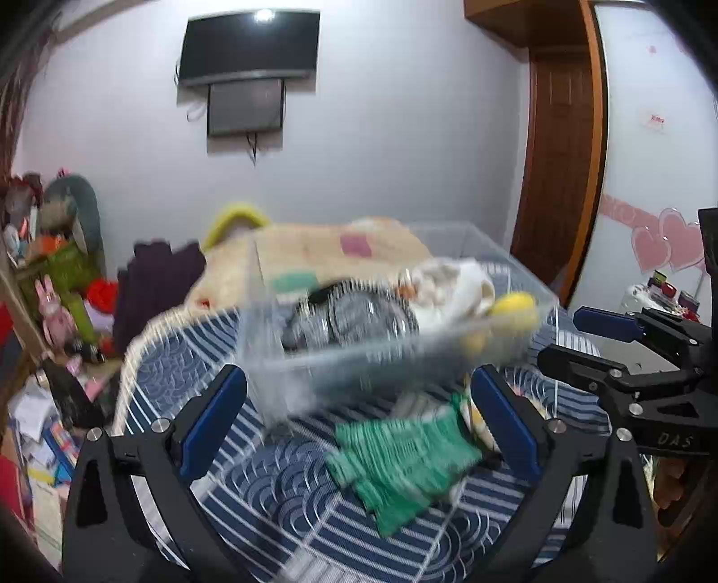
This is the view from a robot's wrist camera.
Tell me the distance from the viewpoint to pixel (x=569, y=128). approx. 51.0 in
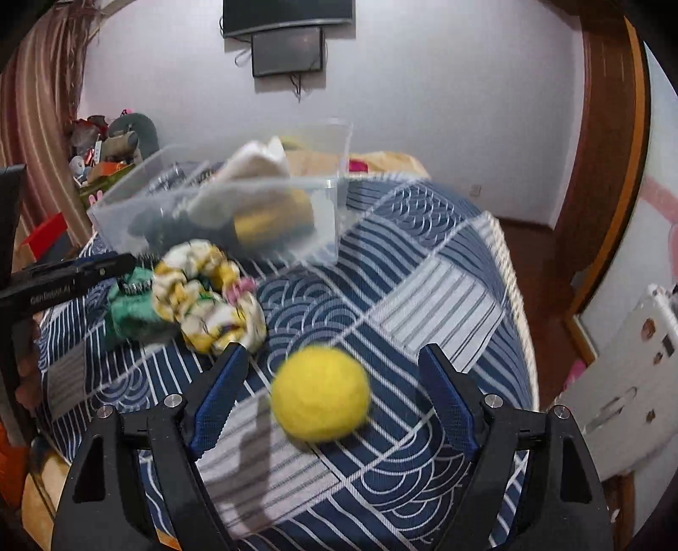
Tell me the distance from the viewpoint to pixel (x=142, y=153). approx. 47.7 in
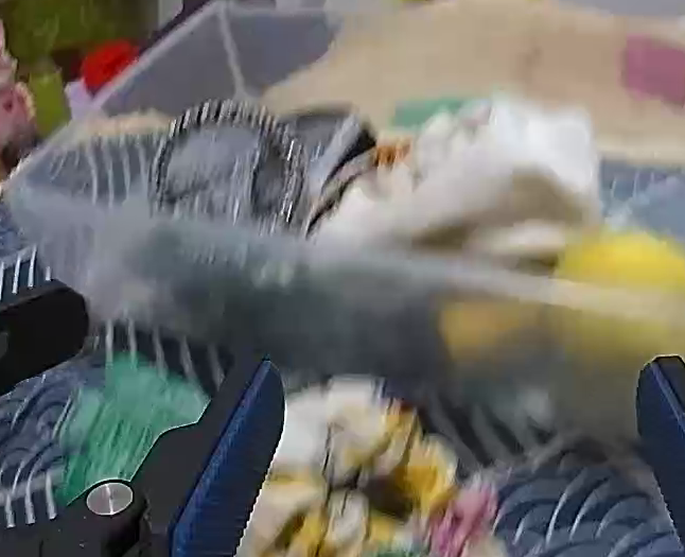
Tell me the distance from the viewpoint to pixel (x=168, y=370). approx. 10.0 in
